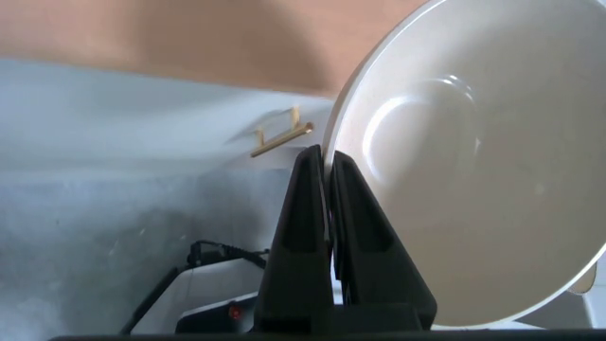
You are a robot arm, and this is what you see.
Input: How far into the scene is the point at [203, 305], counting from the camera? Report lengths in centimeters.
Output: around 69.3 cm
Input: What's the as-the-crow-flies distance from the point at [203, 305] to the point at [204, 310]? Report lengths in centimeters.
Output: around 1.4 cm
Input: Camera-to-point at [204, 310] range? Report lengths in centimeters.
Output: around 68.1 cm
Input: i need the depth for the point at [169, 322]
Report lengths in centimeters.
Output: around 65.5 cm
